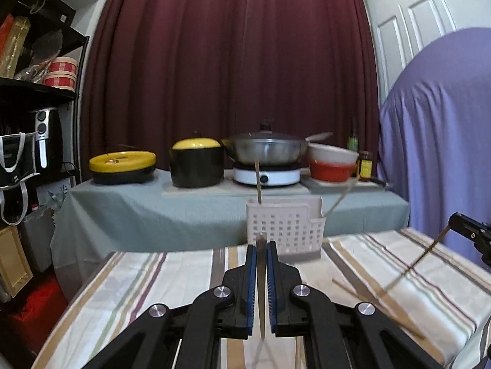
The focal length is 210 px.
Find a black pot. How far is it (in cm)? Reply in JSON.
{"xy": [197, 166], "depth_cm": 70.2}
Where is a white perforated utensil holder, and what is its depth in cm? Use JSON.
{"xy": [285, 231], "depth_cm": 46.8}
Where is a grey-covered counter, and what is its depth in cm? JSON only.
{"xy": [149, 203], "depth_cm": 59.4}
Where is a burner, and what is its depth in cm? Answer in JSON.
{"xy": [281, 177], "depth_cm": 69.6}
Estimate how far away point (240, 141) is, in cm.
66.2
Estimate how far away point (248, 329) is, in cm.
6.5
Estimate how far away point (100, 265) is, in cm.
40.4
